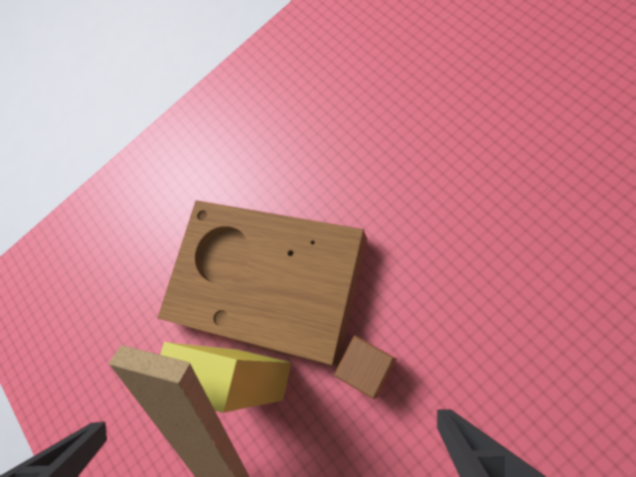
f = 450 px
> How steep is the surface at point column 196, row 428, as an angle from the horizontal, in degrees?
Approximately 59°.
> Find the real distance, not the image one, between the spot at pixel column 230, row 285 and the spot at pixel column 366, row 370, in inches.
Approximately 5 in.
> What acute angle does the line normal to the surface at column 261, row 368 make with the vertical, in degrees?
Approximately 90°.
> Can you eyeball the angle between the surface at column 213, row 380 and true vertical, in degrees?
Approximately 90°.
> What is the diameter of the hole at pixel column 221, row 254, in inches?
Approximately 2 in.
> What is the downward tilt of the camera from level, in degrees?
Approximately 69°.
